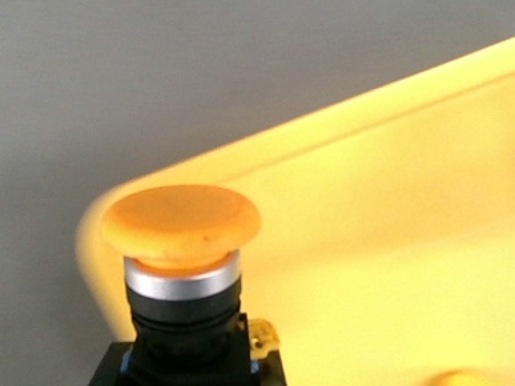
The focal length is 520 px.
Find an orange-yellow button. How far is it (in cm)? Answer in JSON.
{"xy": [176, 228], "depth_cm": 12.1}
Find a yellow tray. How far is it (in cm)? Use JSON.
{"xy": [447, 213], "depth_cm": 26.9}
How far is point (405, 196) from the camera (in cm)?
26.6
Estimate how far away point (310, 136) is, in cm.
23.2
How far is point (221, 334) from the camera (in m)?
0.133
